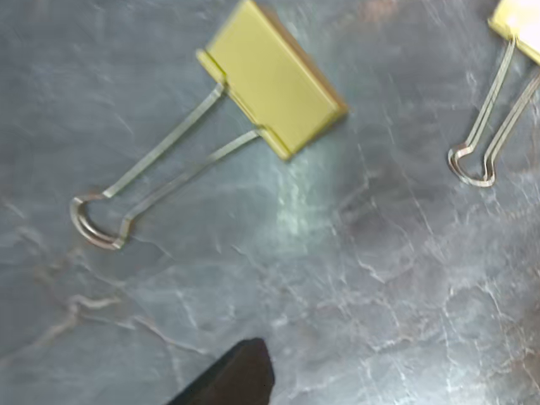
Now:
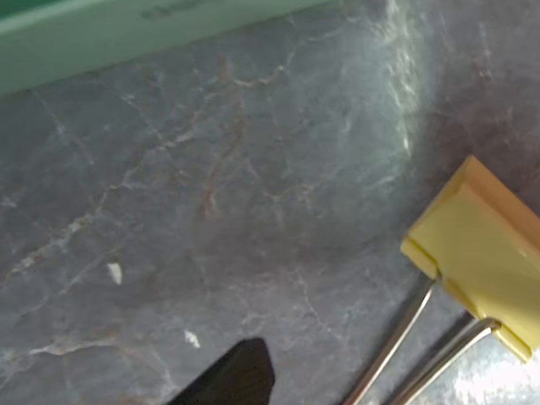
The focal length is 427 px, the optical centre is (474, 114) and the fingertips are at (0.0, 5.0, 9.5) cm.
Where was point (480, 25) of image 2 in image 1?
out of view
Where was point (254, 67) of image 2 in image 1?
out of view
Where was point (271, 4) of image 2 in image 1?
out of view
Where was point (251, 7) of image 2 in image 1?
out of view
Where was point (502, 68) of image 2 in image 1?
out of view
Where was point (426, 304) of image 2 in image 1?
[210, 110]
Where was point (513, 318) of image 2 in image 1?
[279, 122]
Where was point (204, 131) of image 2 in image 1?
out of view
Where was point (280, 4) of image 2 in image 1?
out of view
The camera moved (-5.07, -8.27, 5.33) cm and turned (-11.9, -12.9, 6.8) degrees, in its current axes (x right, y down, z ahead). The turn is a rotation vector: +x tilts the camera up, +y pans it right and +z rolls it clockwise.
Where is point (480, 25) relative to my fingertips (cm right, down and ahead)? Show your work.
In image 1: out of view, so can't triangulate
Depth ≈ 13.2 cm
Right of the camera ≈ 0.2 cm
Down from the camera ≈ -2.6 cm
Offset = (right, down, depth) - fingertips = (0.2, -2.6, 13.2) - (0.0, 5.0, 9.5) = (0.2, -7.6, 3.7) cm
Between the fingers? no
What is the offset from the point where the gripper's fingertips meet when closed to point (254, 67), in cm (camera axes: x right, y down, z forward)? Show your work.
In image 1: out of view, so can't triangulate
Depth ≈ 12.8 cm
Right of the camera = (x - centre x) · depth / focal length = (254 - 474) · 12.8 / 427 = -6.6 cm
Down from the camera = (y - centre y) · depth / focal length = (67 - 114) · 12.8 / 427 = -1.4 cm
Offset = (right, down, depth) - fingertips = (-6.6, -1.4, 12.8) - (0.0, 5.0, 9.5) = (-6.6, -6.4, 3.3) cm
Between the fingers? no
